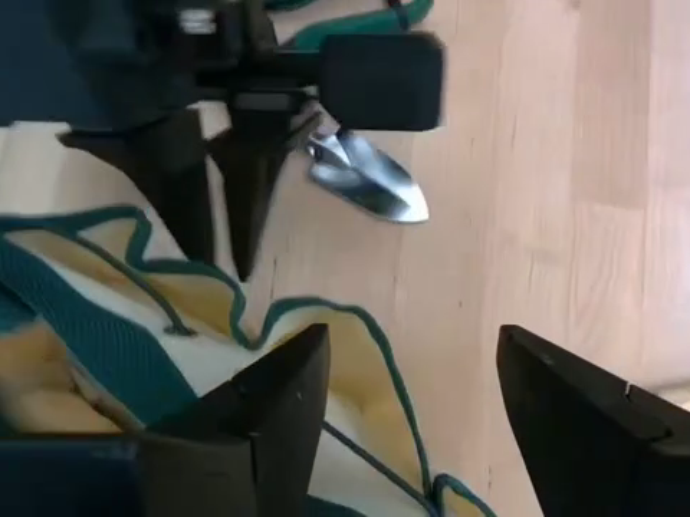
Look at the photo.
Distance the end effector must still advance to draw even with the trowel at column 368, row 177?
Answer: About 165 mm, forward only.
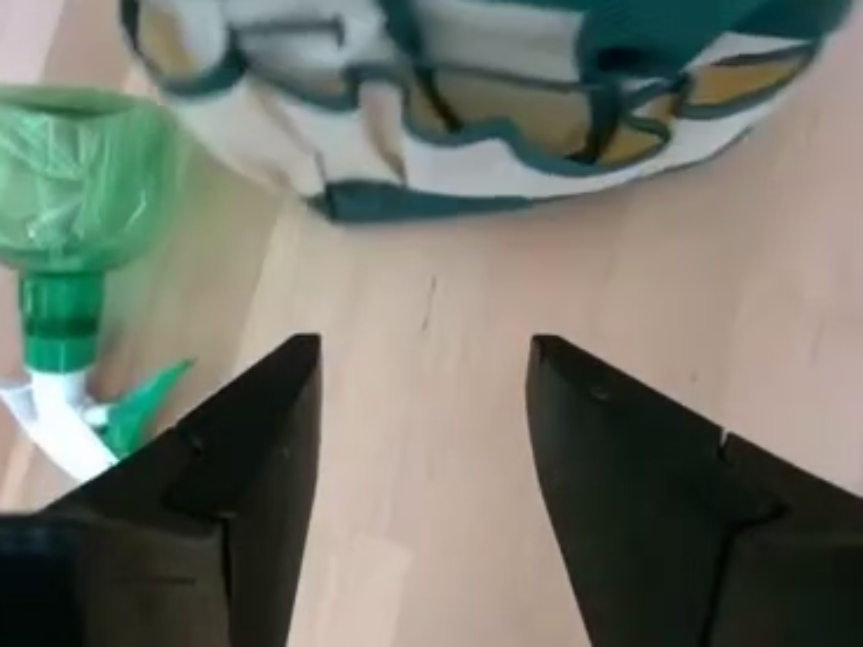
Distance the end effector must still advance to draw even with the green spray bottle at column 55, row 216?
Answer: About 172 mm, forward only.
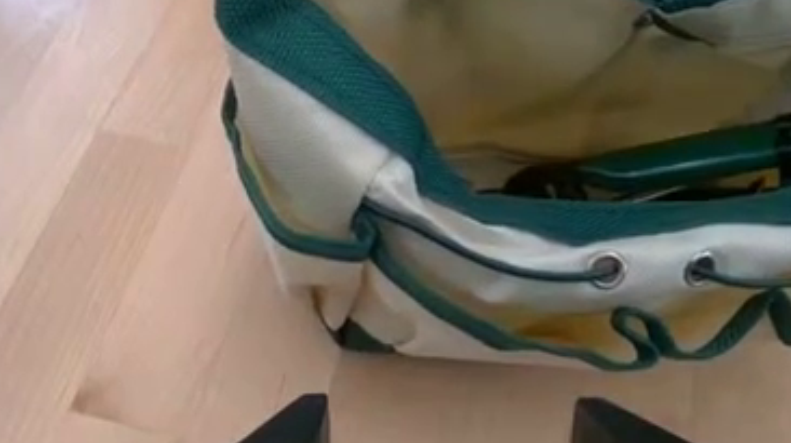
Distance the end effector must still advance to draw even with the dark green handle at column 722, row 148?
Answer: About 135 mm, forward only.
